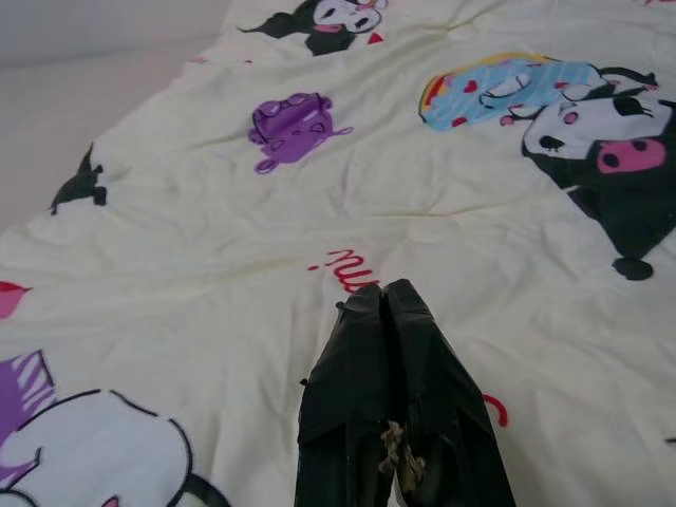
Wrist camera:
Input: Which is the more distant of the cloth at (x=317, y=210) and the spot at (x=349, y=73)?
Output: the spot at (x=349, y=73)
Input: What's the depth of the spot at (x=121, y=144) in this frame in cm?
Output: Somewhere near 44.4 cm.
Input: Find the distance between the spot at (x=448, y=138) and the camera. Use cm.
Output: Looks like 35.2 cm.
